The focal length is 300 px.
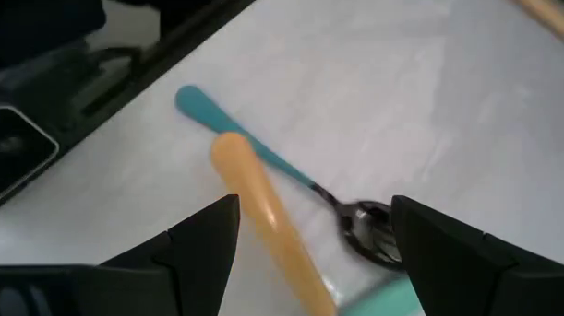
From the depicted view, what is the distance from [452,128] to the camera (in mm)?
222

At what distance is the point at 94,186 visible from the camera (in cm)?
16.2

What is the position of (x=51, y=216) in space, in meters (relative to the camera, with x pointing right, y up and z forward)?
(-0.117, -0.030, 0.153)

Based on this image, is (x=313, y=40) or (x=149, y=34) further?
(x=313, y=40)

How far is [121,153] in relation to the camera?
0.560ft

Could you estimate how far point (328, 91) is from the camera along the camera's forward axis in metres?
0.21

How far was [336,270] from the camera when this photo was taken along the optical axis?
170 mm

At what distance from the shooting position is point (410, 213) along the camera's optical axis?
91 millimetres

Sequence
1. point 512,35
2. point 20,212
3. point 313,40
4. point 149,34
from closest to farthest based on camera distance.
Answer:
point 20,212 → point 149,34 → point 313,40 → point 512,35

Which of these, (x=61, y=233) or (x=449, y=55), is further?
(x=449, y=55)

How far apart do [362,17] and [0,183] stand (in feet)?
0.84

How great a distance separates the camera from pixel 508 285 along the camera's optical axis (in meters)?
0.06

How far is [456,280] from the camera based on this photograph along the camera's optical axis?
7.0cm

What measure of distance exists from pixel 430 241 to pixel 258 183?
0.09 meters

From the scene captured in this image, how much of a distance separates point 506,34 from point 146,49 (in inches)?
12.30

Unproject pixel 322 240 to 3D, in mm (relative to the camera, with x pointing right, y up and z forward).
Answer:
(24, -48, 174)

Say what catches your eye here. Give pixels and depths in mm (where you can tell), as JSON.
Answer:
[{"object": "orange-handled spoon", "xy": [262, 211], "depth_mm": 145}, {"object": "teal-handled black spoon", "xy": [266, 156]}]

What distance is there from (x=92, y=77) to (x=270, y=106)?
0.350ft
